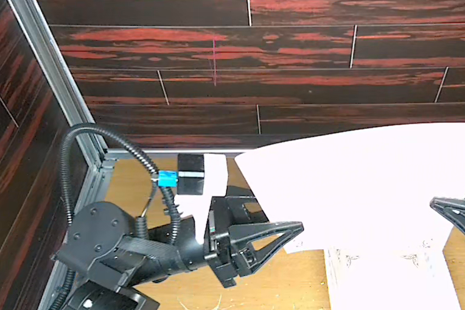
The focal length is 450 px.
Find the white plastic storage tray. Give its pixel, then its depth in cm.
(398, 308), 86.6 cm
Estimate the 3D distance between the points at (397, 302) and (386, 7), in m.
0.603
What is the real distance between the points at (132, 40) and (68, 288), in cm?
67.5
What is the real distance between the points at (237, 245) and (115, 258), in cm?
11.5
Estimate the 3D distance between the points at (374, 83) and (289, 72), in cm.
21.3
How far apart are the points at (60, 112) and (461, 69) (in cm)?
97.5
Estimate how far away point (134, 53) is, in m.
1.018
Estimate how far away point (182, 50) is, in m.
0.999
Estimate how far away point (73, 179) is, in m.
1.165
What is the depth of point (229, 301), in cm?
95.3
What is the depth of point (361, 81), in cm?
108.0
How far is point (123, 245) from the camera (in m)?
0.409
